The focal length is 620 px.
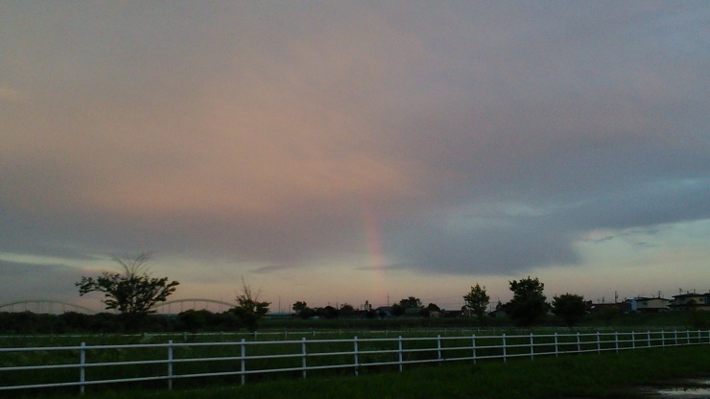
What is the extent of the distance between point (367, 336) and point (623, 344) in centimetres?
1541

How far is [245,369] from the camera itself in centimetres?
1762

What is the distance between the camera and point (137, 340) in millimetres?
23375

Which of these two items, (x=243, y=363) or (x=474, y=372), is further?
(x=474, y=372)

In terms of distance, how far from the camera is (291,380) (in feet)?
56.2

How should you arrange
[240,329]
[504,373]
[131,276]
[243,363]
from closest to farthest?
[243,363] < [504,373] < [131,276] < [240,329]

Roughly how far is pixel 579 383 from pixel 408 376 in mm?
5402

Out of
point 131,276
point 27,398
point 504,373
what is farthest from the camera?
point 131,276

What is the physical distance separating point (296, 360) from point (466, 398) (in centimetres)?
729

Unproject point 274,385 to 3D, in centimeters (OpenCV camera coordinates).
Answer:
(-204, 474, 1577)

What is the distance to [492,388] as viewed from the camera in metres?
17.3

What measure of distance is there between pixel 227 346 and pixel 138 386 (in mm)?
8325

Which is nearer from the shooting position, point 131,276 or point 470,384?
point 470,384

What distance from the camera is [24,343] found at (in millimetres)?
23938

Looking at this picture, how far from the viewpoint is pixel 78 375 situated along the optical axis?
15.7 metres

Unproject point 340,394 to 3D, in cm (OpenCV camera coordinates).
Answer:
(-36, 477, 1511)

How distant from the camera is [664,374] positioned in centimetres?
2295

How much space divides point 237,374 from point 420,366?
775cm

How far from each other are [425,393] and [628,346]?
80.1 ft

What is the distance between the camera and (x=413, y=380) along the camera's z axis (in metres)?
18.0

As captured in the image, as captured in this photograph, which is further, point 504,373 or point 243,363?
point 504,373

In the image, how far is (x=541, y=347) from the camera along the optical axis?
32312 mm

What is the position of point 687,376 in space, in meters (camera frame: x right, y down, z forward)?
(12.31, 6.55, 22.88)
